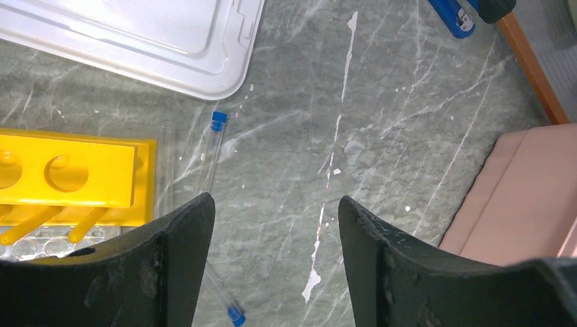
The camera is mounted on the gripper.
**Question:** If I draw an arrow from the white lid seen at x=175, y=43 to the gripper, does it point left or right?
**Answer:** right

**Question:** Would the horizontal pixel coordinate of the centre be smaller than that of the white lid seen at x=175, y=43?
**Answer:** no

